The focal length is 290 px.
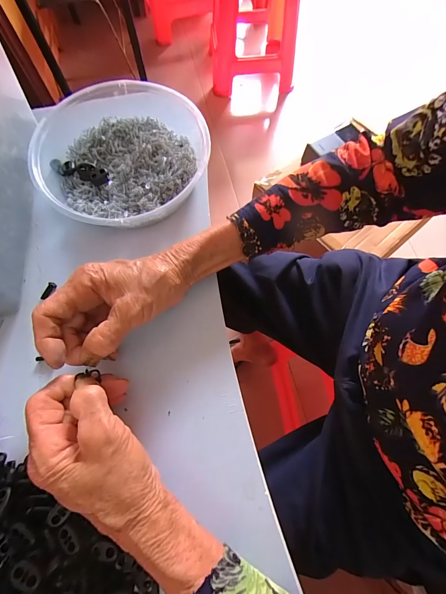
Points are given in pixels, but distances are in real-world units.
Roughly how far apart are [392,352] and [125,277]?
284 mm

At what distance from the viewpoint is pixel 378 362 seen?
1.090 feet

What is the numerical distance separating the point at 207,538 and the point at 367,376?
239 millimetres

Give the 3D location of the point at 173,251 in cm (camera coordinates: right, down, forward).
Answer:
(-4.3, -4.0, 25.0)

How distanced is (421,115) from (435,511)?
0.373 m

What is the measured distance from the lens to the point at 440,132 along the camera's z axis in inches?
8.73

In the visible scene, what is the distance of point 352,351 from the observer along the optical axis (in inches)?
14.96

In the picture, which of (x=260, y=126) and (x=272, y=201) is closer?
(x=272, y=201)

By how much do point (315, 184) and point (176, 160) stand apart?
156 millimetres

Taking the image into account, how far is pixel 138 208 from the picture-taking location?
1.043 ft

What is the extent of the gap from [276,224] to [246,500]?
9.46 inches

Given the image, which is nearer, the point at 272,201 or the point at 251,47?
the point at 272,201

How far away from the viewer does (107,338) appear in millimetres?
213

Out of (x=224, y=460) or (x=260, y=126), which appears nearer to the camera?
(x=224, y=460)

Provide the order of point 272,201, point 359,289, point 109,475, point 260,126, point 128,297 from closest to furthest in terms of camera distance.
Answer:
point 109,475, point 128,297, point 272,201, point 359,289, point 260,126

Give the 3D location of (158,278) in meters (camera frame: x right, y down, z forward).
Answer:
(-0.052, -0.015, 0.230)

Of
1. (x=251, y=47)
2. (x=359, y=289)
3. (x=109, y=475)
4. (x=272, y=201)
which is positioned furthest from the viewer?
(x=251, y=47)

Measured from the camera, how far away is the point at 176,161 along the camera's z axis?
0.320 m

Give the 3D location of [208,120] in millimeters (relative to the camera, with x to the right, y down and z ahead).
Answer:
(-74, -880, 1422)

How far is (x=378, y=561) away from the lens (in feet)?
1.081

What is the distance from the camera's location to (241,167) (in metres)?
1.380

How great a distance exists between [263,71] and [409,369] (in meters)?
1.558

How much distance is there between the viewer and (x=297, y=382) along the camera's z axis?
37.98 inches
